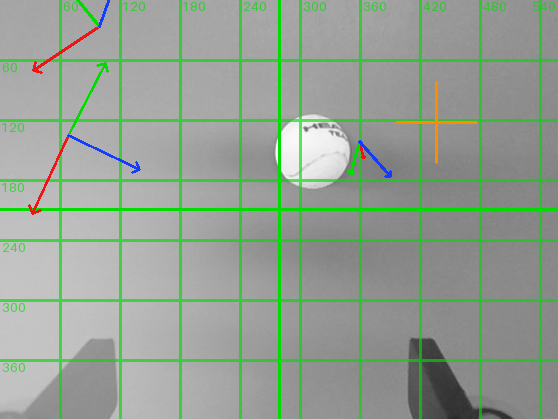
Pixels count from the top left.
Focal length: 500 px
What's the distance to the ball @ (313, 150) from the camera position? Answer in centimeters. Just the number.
42
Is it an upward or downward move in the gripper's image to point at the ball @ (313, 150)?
up
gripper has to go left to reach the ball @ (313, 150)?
No
